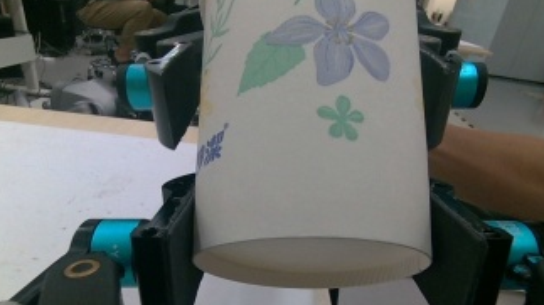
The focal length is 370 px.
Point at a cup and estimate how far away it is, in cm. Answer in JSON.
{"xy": [310, 147], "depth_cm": 7.4}
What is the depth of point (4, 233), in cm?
31.1
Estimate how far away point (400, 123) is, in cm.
8.0
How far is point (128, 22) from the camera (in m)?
2.42
